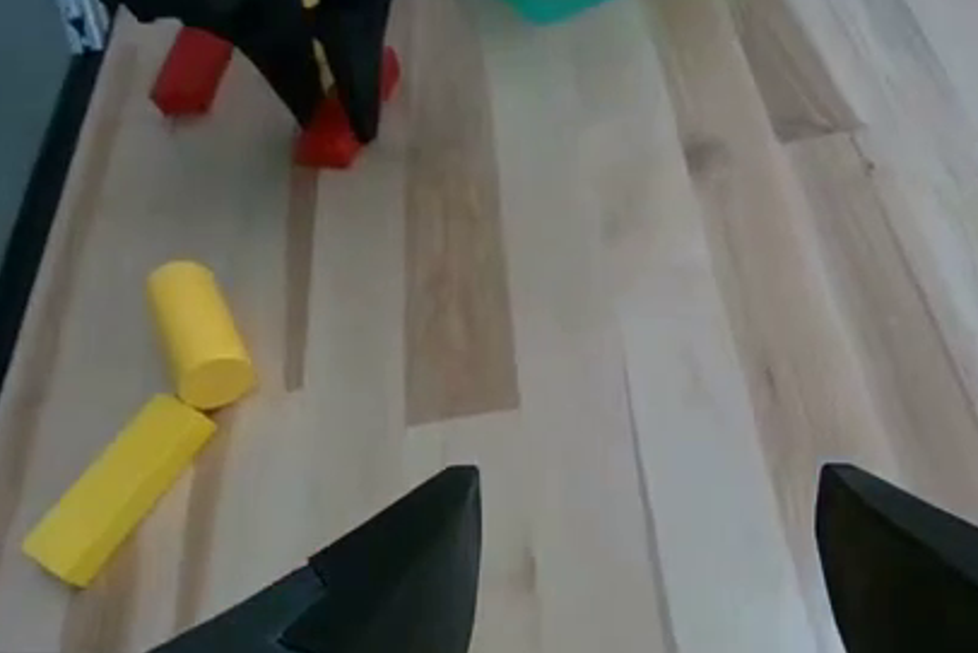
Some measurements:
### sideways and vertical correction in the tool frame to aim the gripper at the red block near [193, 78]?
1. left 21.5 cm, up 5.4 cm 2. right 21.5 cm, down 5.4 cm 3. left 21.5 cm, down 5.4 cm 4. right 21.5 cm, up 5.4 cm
1. left 21.5 cm, up 5.4 cm

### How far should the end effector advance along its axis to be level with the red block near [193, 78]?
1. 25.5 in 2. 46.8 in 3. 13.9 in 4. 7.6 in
3. 13.9 in

